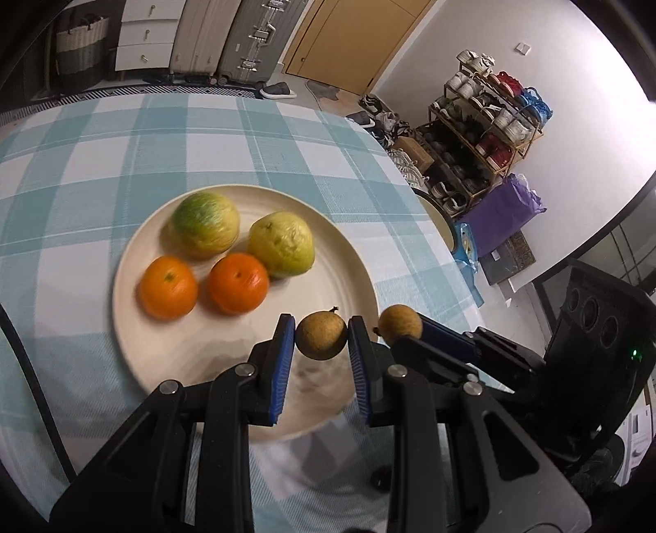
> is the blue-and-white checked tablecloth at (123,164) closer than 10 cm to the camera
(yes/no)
no
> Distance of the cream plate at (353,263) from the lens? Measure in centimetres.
roughly 25.6 cm
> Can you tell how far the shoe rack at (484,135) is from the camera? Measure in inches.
roughly 51.6 in
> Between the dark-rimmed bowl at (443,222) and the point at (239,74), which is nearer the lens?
the dark-rimmed bowl at (443,222)
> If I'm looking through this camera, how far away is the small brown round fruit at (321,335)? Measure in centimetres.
roughly 12.2 cm
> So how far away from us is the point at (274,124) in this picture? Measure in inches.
roughly 15.0 in
